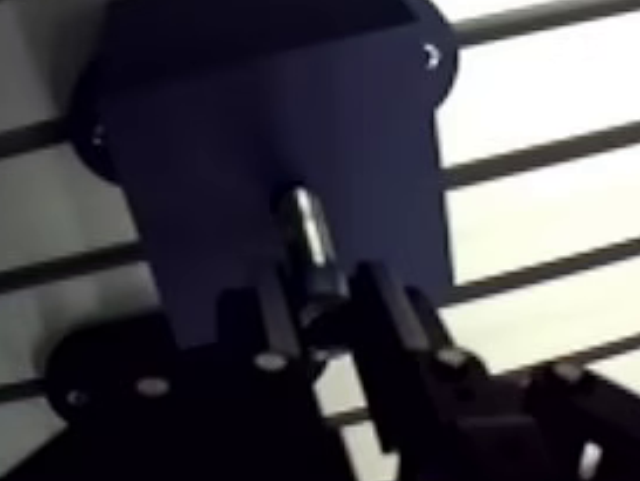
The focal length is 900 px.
Of pixel 1,390 and pixel 287,139, the one nearer the lens is pixel 287,139.
Of pixel 15,195 and the dark block at 228,66, the one sitting further away is pixel 15,195.
From the lens, pixel 538,29 is about 0.277 m away.
Pixel 214,99 has a depth from the camera of 0.194 m.
Relative to the camera, pixel 474,449 sits at a depth of 0.112 m.
Measured from the camera, pixel 362,184 is 0.213 m away.
